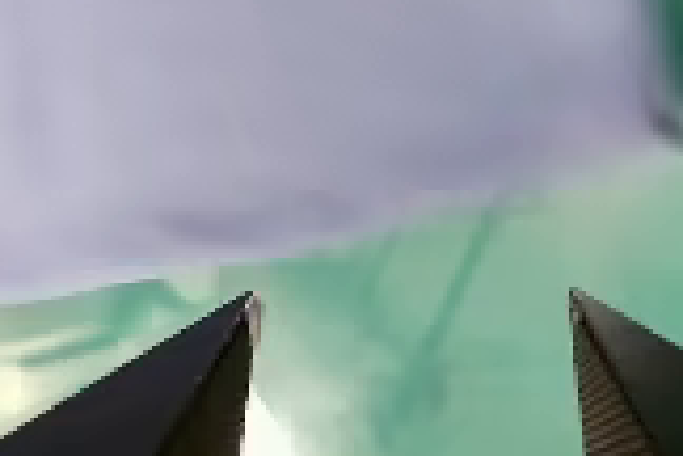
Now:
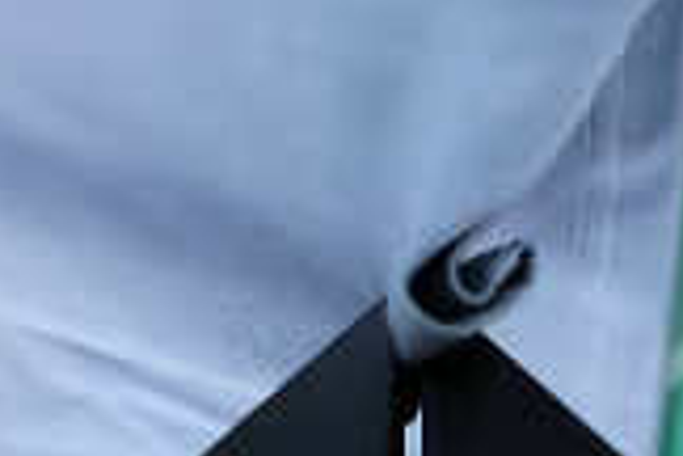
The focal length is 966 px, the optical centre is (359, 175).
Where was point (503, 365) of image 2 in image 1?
on the gripper
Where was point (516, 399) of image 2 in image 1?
on the gripper
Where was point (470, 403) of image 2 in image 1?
on the gripper
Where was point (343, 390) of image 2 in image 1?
on the gripper
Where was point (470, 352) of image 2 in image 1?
on the gripper
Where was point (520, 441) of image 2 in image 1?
on the gripper
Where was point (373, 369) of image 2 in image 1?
on the gripper
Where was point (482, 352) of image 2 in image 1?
on the gripper
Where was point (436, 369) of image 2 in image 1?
on the gripper
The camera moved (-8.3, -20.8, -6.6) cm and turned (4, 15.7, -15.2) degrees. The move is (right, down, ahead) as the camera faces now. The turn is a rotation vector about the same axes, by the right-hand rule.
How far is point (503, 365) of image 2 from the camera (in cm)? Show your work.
Same point in image 1: it moves with the camera, so can't triangulate
Depth: about 13.5 cm
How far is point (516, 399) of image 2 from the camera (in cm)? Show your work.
Same point in image 1: it moves with the camera, so can't triangulate
Depth: about 12.3 cm
